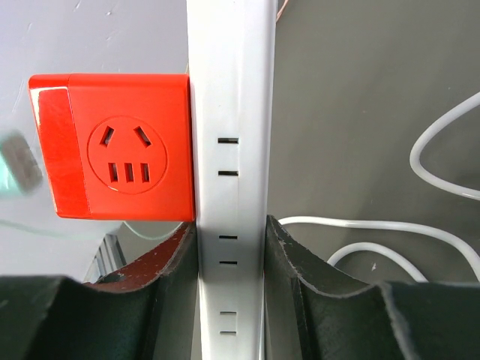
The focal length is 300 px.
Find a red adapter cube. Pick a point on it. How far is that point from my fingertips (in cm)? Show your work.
Where the fingertips would meet: pixel (232, 222), depth ~ 14.9 cm
Red adapter cube: pixel (115, 131), depth ~ 11.2 cm
Forward = object depth - fingertip depth = 11.2 - 14.9 = -3.7 cm
Right of the fingertips ~ -4.4 cm
Down from the fingertips ~ -4.0 cm
Straight-line distance = sqrt(forward**2 + right**2 + down**2) = sqrt((-3.7)**2 + (-4.4)**2 + (-4.0)**2) = 7.0 cm
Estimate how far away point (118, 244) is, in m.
0.726
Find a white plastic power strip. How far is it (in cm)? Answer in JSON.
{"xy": [230, 31], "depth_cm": 9.8}
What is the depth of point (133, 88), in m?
0.107
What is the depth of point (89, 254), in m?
0.810
